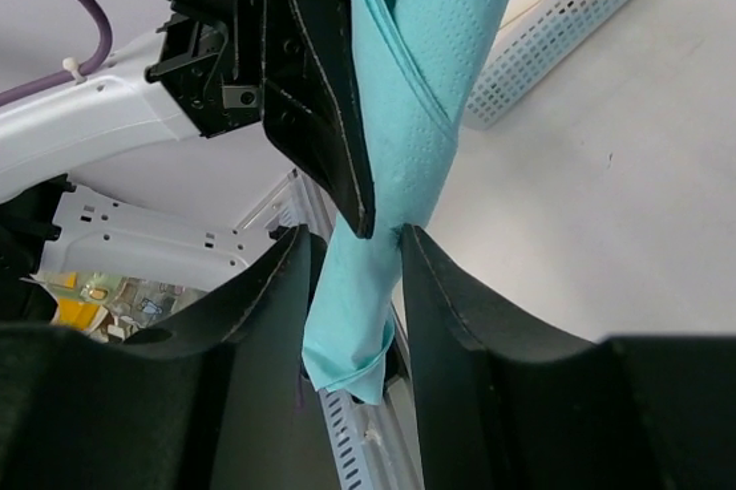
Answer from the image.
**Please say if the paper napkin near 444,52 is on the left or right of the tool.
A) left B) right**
B

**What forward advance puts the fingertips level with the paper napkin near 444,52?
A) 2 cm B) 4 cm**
A

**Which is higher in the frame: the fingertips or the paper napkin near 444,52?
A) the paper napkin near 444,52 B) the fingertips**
A

